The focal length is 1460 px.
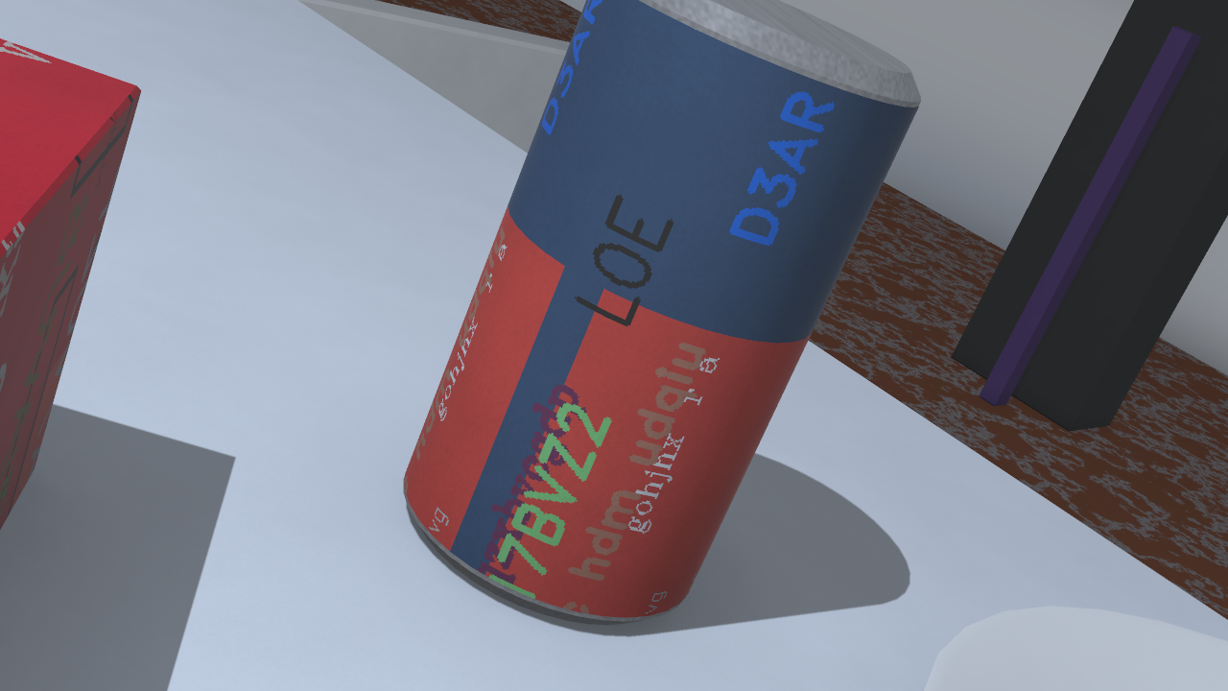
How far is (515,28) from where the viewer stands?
5.193 m

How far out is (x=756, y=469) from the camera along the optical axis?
1.314ft

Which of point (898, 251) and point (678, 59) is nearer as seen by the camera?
point (678, 59)

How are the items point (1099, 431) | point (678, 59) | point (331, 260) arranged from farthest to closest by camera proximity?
point (1099, 431) → point (331, 260) → point (678, 59)

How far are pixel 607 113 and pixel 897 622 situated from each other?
6.10 inches

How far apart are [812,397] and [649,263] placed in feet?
0.733

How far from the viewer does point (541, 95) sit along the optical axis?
1514mm

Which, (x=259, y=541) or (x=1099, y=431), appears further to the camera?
(x=1099, y=431)

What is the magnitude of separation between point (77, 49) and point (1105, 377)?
2.987m

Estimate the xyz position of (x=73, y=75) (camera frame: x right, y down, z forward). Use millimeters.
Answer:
(-86, -43, 233)

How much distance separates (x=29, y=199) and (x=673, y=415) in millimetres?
127

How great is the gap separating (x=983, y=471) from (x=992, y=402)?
9.193 ft

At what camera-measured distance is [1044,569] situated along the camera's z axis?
416 mm

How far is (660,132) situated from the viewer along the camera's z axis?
25.5cm

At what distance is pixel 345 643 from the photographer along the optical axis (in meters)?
0.256

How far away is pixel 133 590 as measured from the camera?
24.7 cm

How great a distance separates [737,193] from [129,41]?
36.2 cm

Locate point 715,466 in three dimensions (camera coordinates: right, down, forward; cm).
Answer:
(2.0, 2.3, 28.3)

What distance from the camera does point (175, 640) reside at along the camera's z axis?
0.784 feet

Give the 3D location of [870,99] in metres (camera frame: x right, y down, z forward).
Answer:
(0.045, -0.043, 0.255)

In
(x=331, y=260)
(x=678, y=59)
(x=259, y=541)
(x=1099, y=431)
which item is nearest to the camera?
(x=678, y=59)

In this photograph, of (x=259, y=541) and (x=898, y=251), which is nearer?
(x=259, y=541)

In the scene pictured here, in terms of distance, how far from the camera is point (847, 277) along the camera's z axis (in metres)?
3.734
